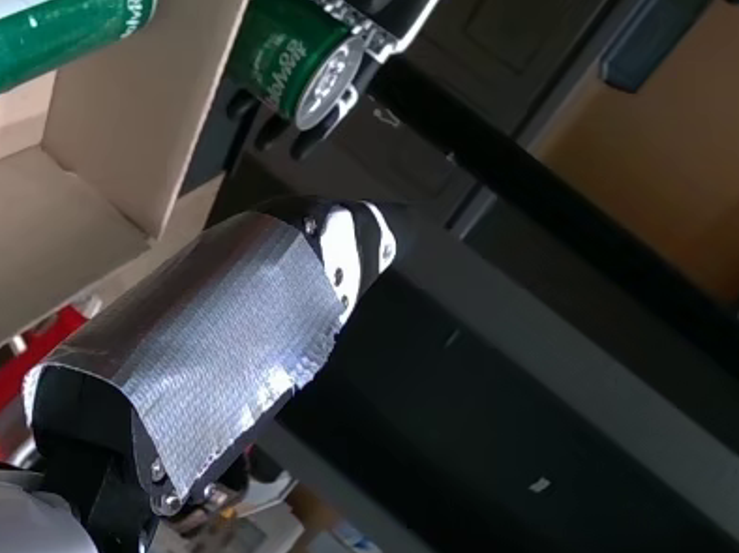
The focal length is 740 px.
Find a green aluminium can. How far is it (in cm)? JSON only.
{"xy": [297, 55], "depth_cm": 35.0}
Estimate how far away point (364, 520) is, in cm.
276.1
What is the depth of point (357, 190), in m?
2.095
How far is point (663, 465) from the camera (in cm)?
197.4
